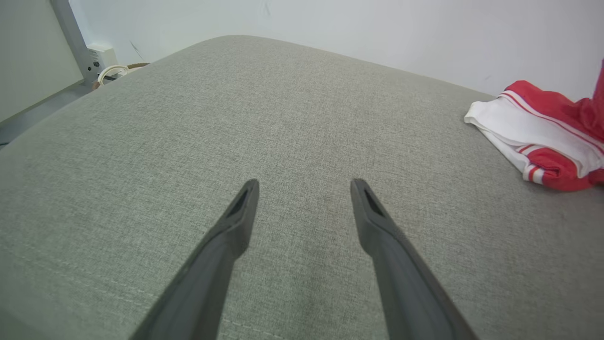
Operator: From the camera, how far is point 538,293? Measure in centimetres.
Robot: 14.4 centimetres
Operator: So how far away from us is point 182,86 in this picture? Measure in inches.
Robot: 9.6 inches
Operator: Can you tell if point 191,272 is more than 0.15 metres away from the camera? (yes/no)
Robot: no
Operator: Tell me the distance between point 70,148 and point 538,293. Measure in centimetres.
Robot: 36.9 centimetres
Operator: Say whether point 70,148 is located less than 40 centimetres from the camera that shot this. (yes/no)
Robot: yes
